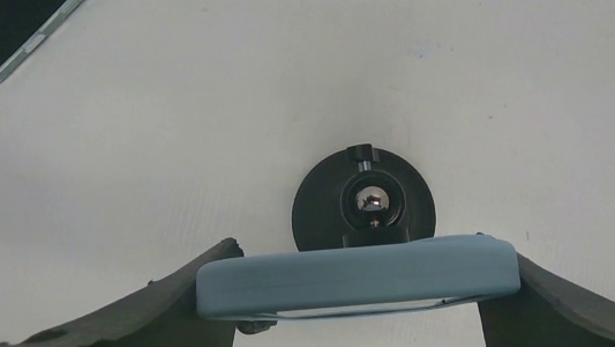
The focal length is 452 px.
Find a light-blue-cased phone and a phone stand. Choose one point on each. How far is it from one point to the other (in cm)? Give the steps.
Light-blue-cased phone: at (338, 282), depth: about 10.0 cm
Phone stand: at (324, 200), depth: about 34.4 cm
Difference in the image plane: about 2.7 cm
Depth difference = 34.4 - 10.0 = 24.4 cm
Straight-line distance = sqrt(difference in the image plane^2 + depth difference^2) = sqrt(2.7^2 + 24.4^2) = 24.5 cm
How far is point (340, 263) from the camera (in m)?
0.100
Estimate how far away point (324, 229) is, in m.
0.340
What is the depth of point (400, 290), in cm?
9.9
